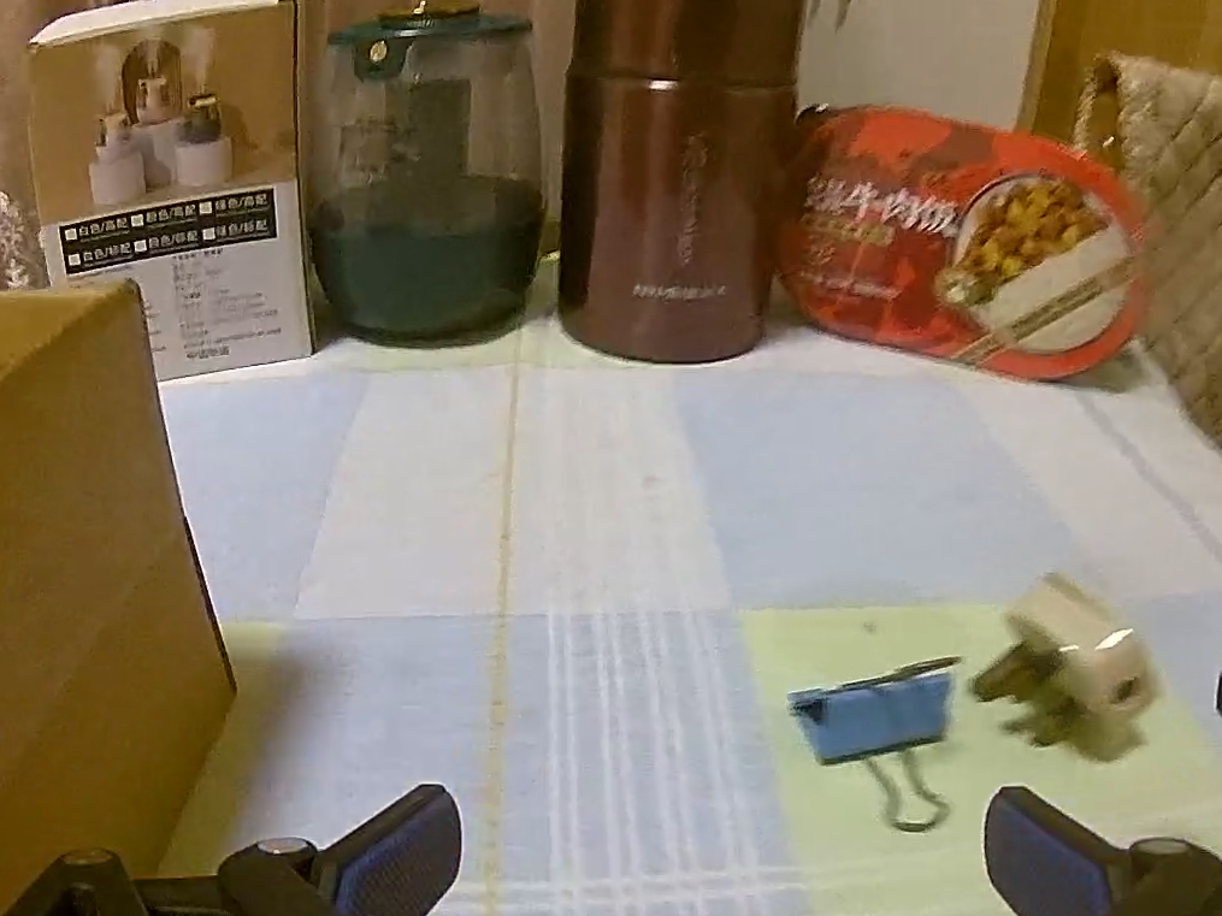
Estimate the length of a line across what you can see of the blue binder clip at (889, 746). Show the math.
Real size ≈ 4.4 cm
Endpoints: (873, 678), (909, 831)
Size in pixels = sqrt((909 - 873)^2 + (831 - 678)^2) = 157 px
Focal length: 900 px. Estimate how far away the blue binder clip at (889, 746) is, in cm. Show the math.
Depth = focal length * real size / size in pixels = 900 * 4.4 / 157 = 25.2 cm
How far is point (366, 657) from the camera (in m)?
0.258
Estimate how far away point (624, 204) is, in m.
0.389
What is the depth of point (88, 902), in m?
0.073
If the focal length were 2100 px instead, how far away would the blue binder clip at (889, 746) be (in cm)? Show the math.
Depth = focal length * real size / size in pixels = 2100 * 4.4 / 157 = 58.9 cm
